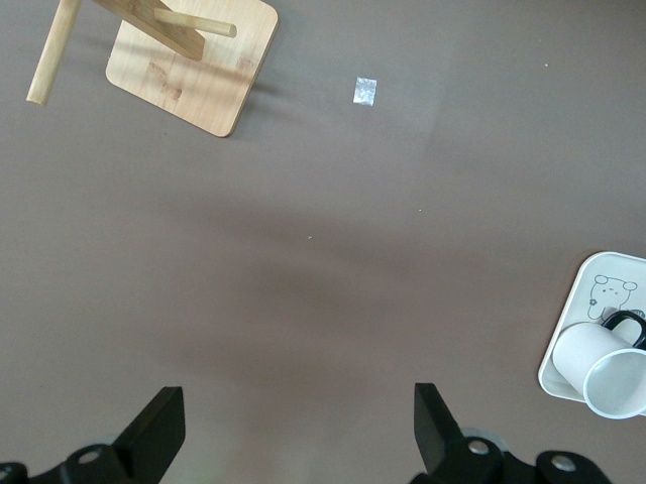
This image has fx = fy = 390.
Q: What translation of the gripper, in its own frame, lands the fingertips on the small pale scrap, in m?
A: Move the gripper 0.058m to the right, 0.226m up and 0.321m forward.
